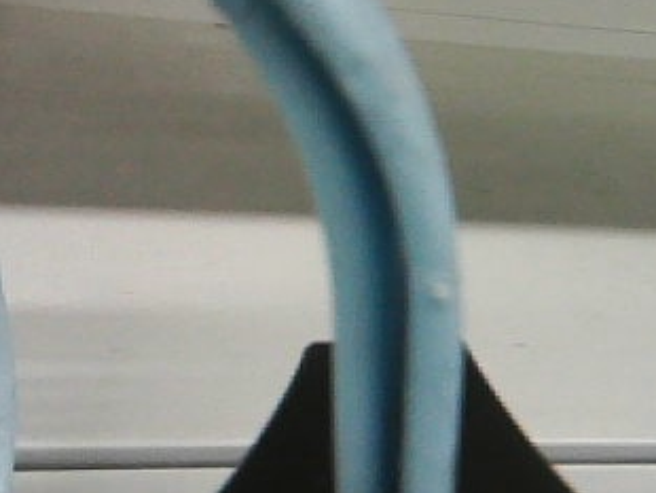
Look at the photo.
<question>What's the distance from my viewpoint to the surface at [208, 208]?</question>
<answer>roughly 18.2 inches</answer>
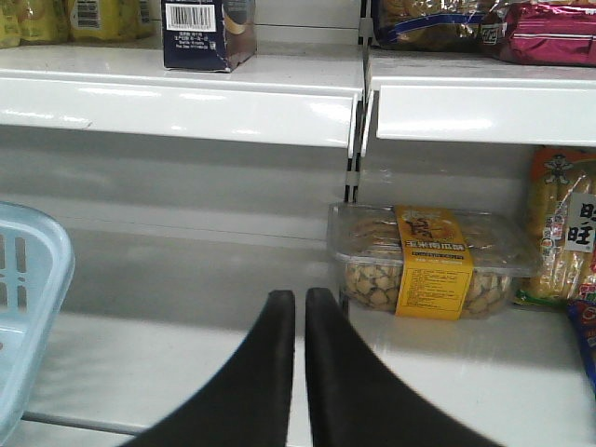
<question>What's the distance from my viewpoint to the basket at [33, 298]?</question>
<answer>roughly 14.9 inches</answer>
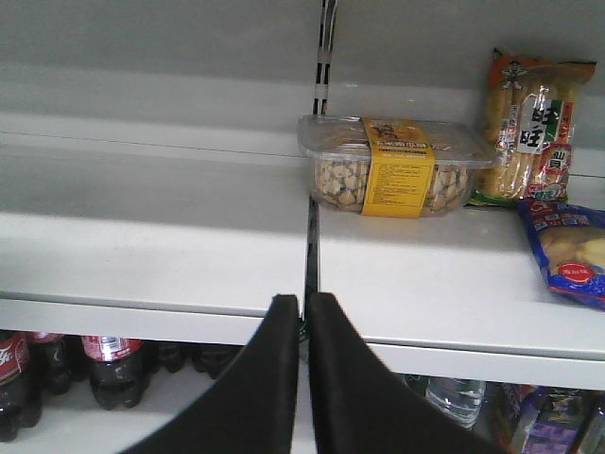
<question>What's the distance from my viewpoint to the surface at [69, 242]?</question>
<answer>roughly 19.7 inches</answer>
